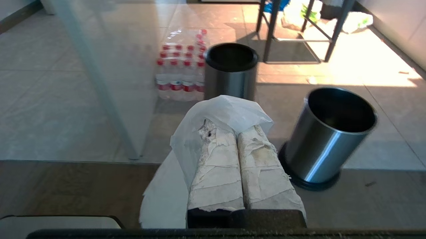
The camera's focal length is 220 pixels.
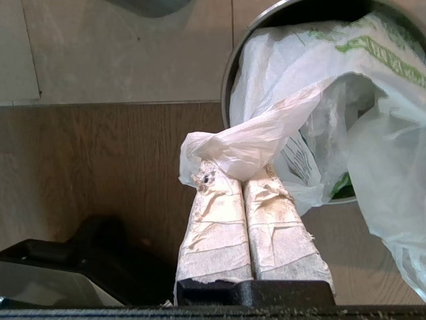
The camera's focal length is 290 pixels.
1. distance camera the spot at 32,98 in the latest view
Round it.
Around 74 cm
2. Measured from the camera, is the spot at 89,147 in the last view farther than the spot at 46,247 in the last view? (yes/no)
Yes
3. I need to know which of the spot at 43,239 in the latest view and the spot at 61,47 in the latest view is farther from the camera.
The spot at 43,239 in the latest view
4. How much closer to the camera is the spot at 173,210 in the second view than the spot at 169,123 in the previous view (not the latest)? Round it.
28 cm
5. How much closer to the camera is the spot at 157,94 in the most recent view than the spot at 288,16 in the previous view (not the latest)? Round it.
111 cm
